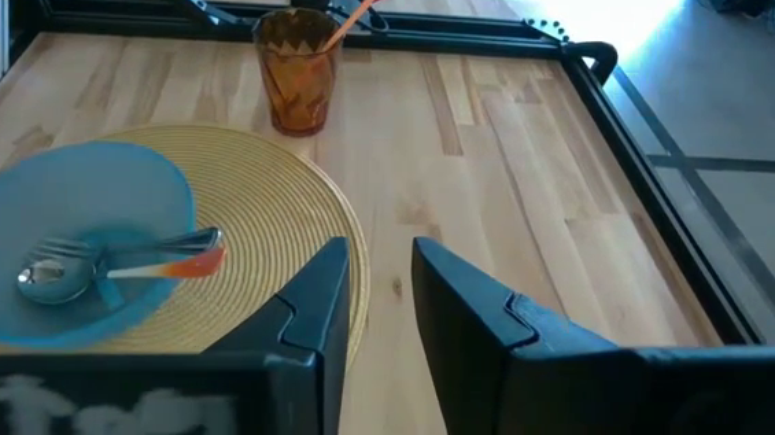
To grasp the amber cup, the gripper must open about 7.1 cm.
Seen from the camera, the pale blue bowl lies at a depth of 37.1 cm.
The segment joining the amber cup near column 296, row 67 and the silver spoon near column 54, row 280 has a length of 26.7 cm.
Based on the photo, the length of the amber cup is estimated at 12.9 cm.
